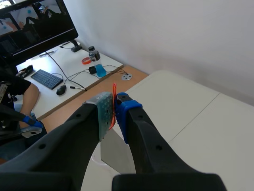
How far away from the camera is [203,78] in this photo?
724 millimetres

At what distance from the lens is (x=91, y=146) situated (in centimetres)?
9.6

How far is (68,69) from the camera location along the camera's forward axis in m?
1.341

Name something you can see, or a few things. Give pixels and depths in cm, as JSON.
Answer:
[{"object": "orange handle", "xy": [114, 107], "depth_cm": 12.9}]

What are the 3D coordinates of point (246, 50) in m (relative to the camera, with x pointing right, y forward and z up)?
(0.394, 0.515, 0.150)

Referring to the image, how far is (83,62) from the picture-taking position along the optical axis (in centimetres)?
135.4

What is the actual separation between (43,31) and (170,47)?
3.436ft

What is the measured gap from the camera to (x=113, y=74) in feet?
3.751

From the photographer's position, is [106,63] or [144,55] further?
[106,63]

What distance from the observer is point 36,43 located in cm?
125.1

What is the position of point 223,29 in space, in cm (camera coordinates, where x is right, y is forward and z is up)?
(32.7, 53.2, 22.7)

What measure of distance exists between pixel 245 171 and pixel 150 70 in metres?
0.758

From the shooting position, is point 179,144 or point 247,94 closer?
point 179,144

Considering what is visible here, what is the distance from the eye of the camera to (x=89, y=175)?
0.420 m

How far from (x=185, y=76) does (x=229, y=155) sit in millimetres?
494

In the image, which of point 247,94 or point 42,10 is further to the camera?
point 42,10

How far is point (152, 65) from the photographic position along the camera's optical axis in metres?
0.974

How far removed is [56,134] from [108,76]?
1.091 meters
